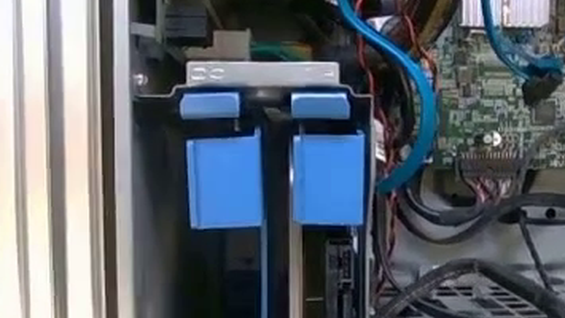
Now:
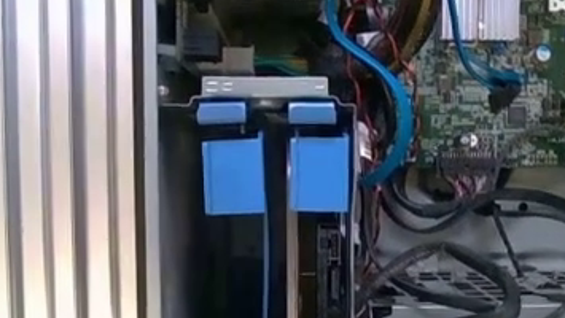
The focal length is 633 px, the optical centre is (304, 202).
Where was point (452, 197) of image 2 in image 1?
[473, 203]
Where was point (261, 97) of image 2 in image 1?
[258, 87]
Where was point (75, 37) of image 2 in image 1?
[52, 24]
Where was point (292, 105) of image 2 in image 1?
[295, 97]
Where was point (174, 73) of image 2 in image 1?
[157, 61]
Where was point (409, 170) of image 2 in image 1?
[425, 173]
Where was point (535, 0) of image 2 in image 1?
out of view
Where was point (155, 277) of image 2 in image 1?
[129, 305]
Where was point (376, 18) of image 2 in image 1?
out of view
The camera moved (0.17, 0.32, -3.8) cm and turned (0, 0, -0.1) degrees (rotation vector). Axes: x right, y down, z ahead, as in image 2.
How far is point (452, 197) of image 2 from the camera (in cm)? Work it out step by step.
Match in image 1: (473, 203)
Lens distortion: small
Without the rotation = (473, 203) rotated by (0, 0, 0.1) degrees = (473, 203)
Parallax in x = 473 - 452 = 21 px
Pixels from centre = 473 - 304 = 169 px
Depth = (focal length * move right - pixels from centre * move ahead) / parallax = (633 * 0.17 - 169 * (-3.8)) / 21 = (107.61 - (-642.2)) / 21 = 749.81 / 21 = 35.7 cm
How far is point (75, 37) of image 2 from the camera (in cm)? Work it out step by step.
Match in image 1: (52, 24)
Lens distortion: small
Without the rotation = (52, 24) rotated by (0, 0, 0.1) degrees = (52, 24)
Parallax in x = 52 - 75 = -23 px
Pixels from centre = 52 - 304 = -252 px
Depth = (focal length * move right - pixels from centre * move ahead) / parallax = (633 * 0.17 - (-252) * (-3.8)) / (-23) = (107.61 - 957.6) / (-23) = -849.99 / (-23) = 37.0 cm
